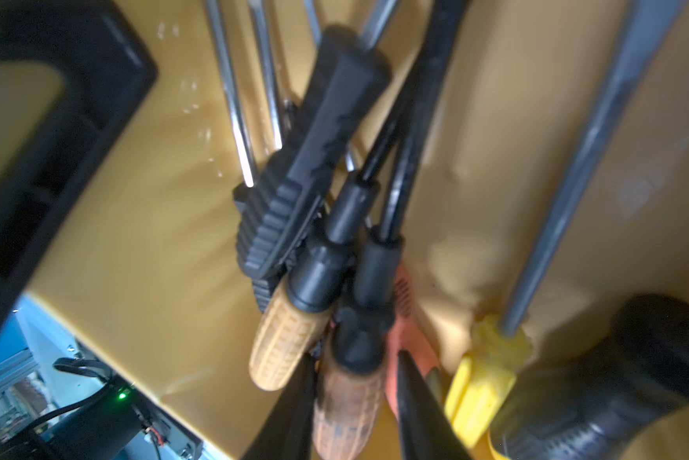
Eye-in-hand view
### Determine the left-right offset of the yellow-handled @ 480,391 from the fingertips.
Right: 4.7 cm

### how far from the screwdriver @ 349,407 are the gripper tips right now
1.3 cm

